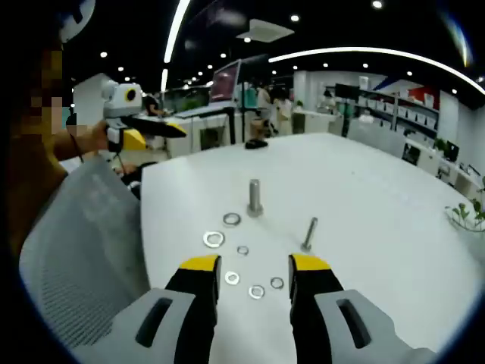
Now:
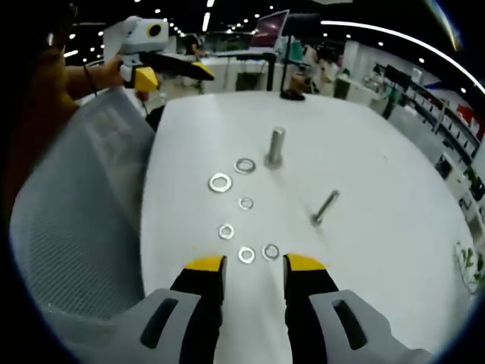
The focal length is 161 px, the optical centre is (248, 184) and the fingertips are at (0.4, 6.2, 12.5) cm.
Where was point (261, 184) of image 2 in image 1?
[250, 232]
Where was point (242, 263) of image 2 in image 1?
[254, 299]
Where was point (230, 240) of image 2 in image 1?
[238, 284]
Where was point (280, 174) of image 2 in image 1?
[264, 219]
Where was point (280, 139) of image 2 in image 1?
[256, 189]
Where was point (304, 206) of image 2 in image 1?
[292, 239]
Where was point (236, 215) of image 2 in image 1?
[236, 262]
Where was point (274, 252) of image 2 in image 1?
[279, 283]
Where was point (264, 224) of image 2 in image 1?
[262, 263]
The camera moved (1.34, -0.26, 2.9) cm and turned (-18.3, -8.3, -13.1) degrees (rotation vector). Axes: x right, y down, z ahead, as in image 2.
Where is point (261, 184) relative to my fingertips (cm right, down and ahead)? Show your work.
Match in image 1: (250, 232)
Lens distortion: small
With the camera's turn undone = (250, 232) rotated by (18.3, 8.3, 13.1) degrees = (268, 182)
Shift in x = 268 - 261 = 7 px, too small to triangulate
Estimated depth ≈ 23.5 cm
Right of the camera = (x - centre x) * depth / focal length = (261 - 248) * 23.5 / 161 = 1.9 cm
Down from the camera = (y - centre y) * depth / focal length = (184 - 184) * 23.5 / 161 = 0.0 cm
Offset = (right, down, depth) - fingertips = (1.9, 0.0, 23.5) - (0.4, 6.2, 12.5) = (1.5, -6.2, 11.0) cm
Between the fingers? no
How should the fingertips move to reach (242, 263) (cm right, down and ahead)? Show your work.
Match in image 1: (254, 299)
Lens distortion: too large to triangulate
Estimated depth ≈ 15.7 cm
Right of the camera ≈ -0.7 cm
Down from the camera ≈ 8.4 cm
Offset = (right, down, depth) - fingertips = (-0.7, 8.4, 15.7) - (0.4, 6.2, 12.5) = (-1.1, 2.2, 3.2) cm
Between the fingers? no
